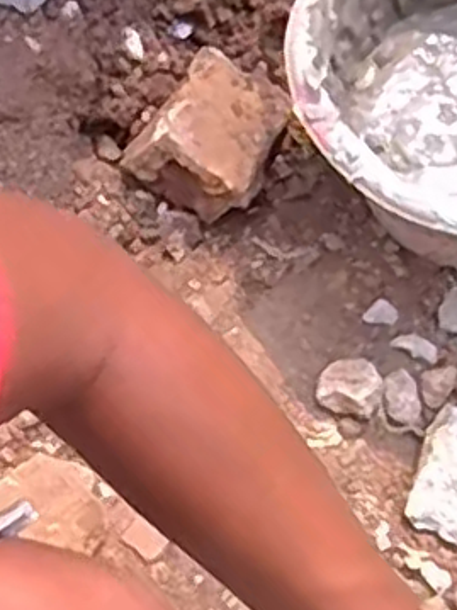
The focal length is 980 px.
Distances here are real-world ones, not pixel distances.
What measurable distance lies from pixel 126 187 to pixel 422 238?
9.88 inches

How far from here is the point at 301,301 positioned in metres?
0.81

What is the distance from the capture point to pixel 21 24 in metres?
0.74

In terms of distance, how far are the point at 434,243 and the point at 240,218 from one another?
0.17 meters

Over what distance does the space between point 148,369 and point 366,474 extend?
456 millimetres

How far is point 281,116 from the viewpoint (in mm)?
834

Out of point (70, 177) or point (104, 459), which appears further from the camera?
point (70, 177)

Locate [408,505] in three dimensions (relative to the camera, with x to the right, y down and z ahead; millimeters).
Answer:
(134, 149, 730)

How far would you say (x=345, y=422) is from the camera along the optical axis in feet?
2.50

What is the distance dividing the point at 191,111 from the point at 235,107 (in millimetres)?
47

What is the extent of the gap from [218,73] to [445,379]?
12.24 inches

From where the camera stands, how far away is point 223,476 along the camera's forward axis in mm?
352

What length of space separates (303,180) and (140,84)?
0.17m

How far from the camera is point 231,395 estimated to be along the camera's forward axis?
344 mm

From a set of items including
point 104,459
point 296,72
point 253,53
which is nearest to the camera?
point 104,459

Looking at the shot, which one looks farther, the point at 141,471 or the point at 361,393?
the point at 361,393

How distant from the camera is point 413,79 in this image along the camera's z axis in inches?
30.36

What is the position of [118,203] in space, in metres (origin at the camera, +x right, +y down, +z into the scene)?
(-0.090, -0.083, 0.794)

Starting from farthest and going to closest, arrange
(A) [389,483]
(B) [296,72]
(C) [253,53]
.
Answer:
(C) [253,53], (A) [389,483], (B) [296,72]

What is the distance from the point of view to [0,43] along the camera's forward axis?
749 mm

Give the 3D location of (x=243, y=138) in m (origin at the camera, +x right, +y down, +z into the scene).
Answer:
(0.013, -0.137, 0.799)

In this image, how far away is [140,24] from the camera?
31.14 inches
